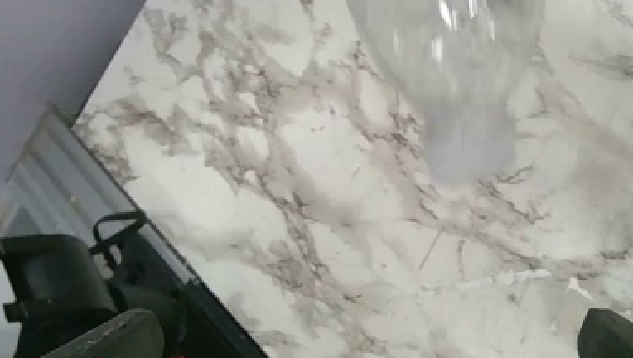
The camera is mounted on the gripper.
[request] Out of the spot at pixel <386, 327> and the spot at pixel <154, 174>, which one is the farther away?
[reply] The spot at pixel <154, 174>
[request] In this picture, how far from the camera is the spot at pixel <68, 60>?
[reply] 29.1in
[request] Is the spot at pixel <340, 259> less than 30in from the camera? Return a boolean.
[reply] True
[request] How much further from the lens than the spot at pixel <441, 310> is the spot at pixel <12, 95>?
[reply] 11.0in
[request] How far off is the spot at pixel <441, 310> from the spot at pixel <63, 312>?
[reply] 9.3in
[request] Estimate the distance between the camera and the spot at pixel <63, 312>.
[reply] 18.1in
